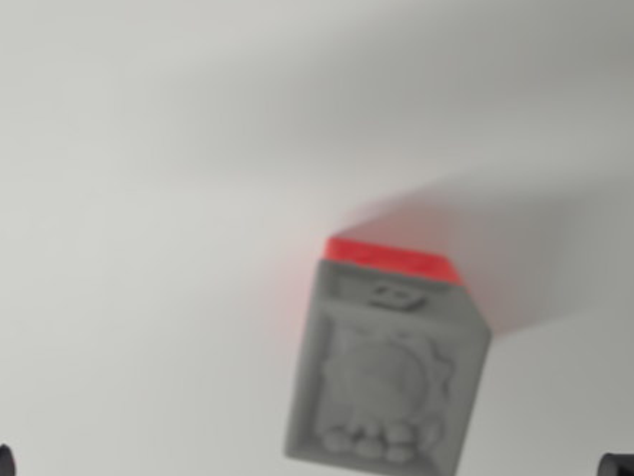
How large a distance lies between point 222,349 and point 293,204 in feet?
0.25

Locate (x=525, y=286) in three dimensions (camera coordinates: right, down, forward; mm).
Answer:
(92, 21, 321)

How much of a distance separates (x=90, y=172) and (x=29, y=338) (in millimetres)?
83

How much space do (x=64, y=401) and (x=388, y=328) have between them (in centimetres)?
18.9

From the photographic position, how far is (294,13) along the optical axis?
0.986 ft

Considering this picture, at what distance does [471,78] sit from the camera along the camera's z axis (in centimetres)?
30.4

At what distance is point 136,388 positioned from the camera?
13.23 inches

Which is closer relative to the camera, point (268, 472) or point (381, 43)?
point (381, 43)

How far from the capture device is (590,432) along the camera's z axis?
13.16 inches

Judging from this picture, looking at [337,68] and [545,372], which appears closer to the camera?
[337,68]

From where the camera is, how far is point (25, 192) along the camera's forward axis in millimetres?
318

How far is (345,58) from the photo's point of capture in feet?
1.00

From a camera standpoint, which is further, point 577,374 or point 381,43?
point 577,374

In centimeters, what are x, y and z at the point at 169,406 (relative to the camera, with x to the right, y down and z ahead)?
(-6.9, 7.8, 33.8)

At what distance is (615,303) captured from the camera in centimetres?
32.1

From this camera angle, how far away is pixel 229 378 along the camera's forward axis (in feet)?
1.10

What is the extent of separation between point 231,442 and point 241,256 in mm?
90

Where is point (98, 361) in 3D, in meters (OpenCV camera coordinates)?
(-0.100, 0.057, 0.334)

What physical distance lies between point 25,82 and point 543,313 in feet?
0.80

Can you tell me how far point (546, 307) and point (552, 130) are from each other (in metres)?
0.08

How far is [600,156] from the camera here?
12.14 inches
